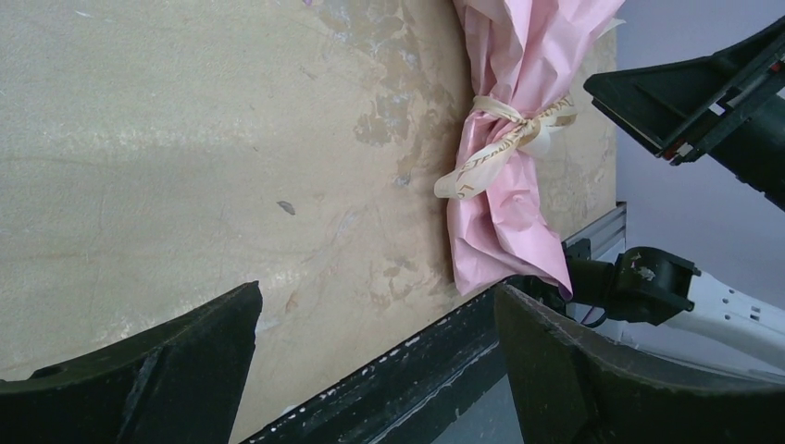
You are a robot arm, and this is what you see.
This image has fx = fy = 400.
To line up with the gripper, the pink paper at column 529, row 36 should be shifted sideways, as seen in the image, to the left.
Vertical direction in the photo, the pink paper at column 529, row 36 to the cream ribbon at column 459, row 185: down.
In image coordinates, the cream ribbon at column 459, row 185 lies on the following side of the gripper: right.
